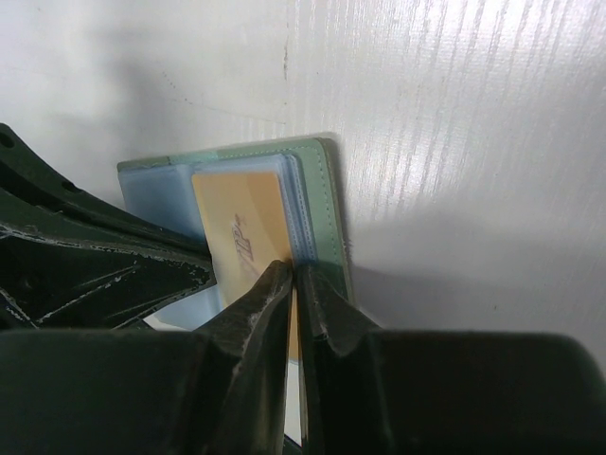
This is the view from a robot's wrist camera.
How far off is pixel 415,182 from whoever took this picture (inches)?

Maybe 4.7 in.

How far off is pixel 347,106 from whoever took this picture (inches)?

Maybe 5.0 in.

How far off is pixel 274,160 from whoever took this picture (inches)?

Maybe 5.7 in.

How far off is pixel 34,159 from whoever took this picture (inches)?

Maybe 6.9 in.

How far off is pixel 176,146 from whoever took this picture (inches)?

Maybe 7.6 in.

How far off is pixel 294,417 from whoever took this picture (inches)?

Maybe 8.1 in.

